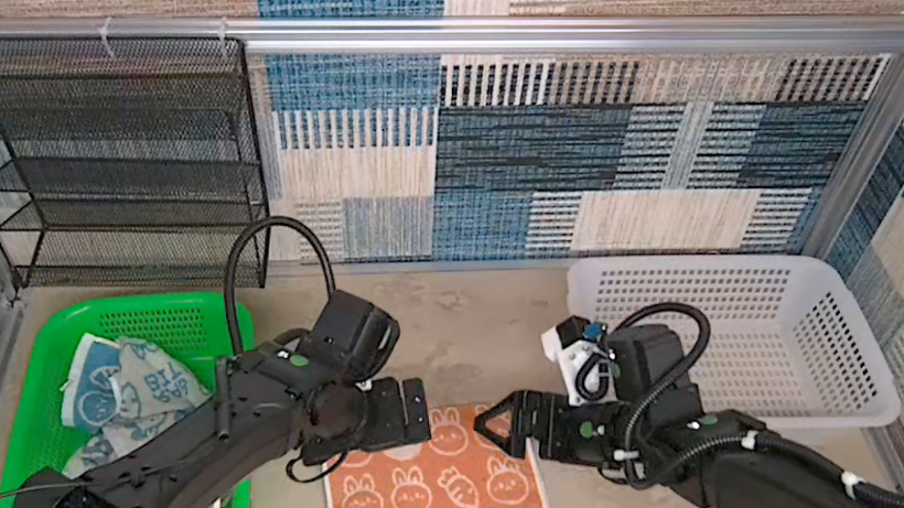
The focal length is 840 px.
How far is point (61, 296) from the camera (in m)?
1.237
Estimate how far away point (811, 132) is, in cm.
110.1
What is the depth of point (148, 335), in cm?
109.3
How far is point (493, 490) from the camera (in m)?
0.990
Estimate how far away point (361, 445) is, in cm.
82.2
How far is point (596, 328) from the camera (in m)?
0.832
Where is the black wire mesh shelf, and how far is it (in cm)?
(85, 161), 111.4 cm
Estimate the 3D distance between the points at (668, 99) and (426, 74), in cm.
31.3
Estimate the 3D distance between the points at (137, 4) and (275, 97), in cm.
19.2
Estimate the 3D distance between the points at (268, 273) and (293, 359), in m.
0.462
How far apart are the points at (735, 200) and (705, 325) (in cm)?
52.1
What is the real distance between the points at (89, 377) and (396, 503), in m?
0.416
